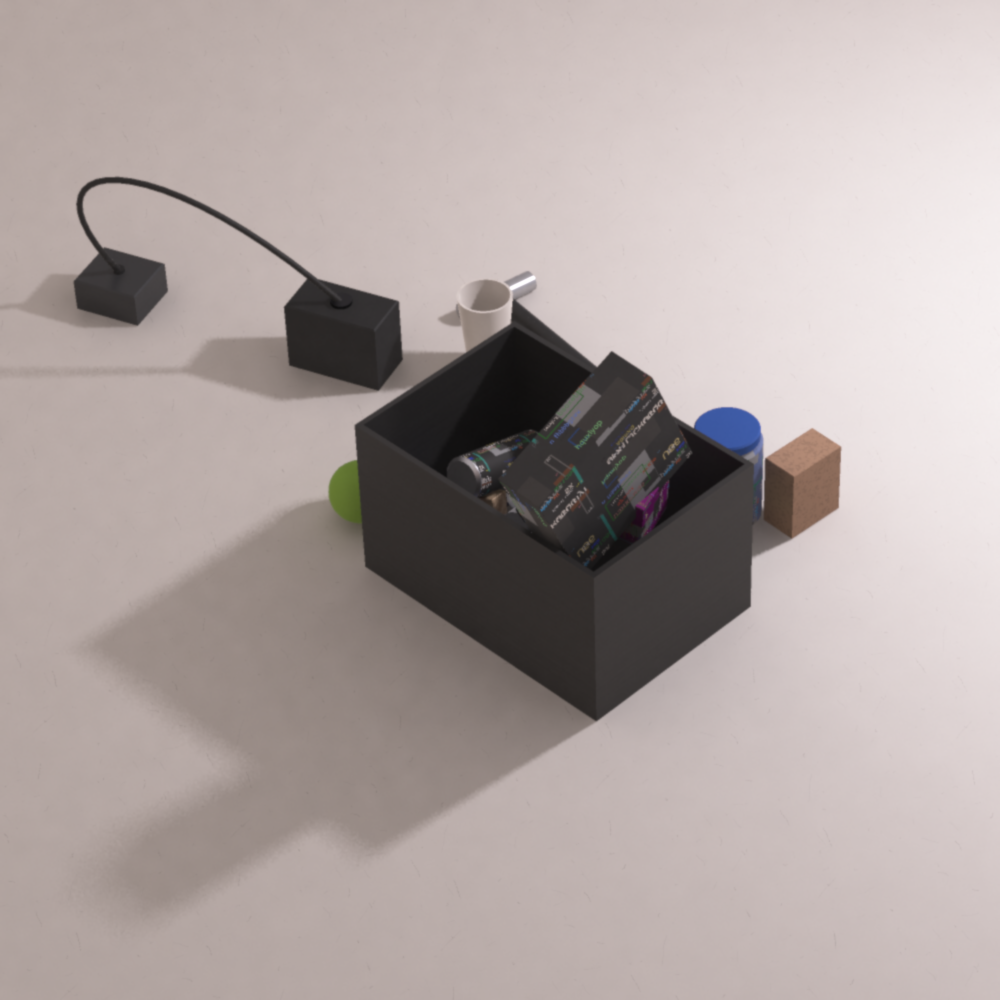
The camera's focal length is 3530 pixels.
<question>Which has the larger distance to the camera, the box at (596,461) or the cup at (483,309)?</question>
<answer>The cup is further away.</answer>
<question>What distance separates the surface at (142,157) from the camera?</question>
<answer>Close to 15.8 feet.</answer>
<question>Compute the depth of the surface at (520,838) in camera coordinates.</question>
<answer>Estimated at 12.6 feet.</answer>
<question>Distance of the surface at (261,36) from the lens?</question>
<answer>I'd estimate 16.5 feet.</answer>
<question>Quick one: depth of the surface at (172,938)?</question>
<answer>The depth is 12.3 feet.</answer>
